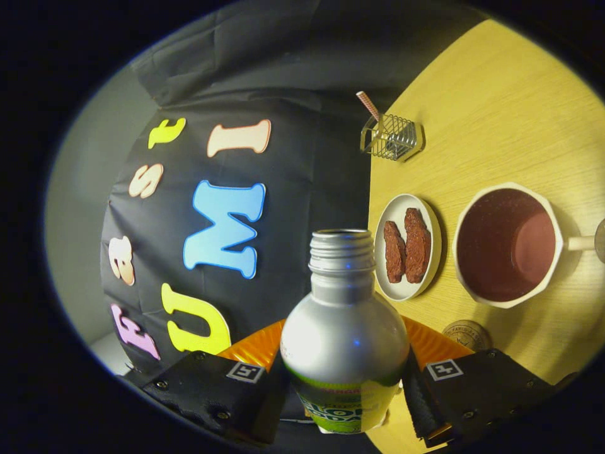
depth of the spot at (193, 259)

Approximately 63 centimeters

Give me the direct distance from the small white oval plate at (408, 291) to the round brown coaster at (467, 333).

Approximately 13 centimeters

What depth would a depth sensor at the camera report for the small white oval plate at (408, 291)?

Approximately 28 centimeters

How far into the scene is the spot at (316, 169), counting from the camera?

Approximately 67 centimeters

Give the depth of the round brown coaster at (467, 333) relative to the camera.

Approximately 15 centimeters

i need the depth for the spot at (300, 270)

Approximately 61 centimeters

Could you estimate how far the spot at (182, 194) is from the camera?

Approximately 69 centimeters

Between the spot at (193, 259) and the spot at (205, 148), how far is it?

Approximately 49 centimeters

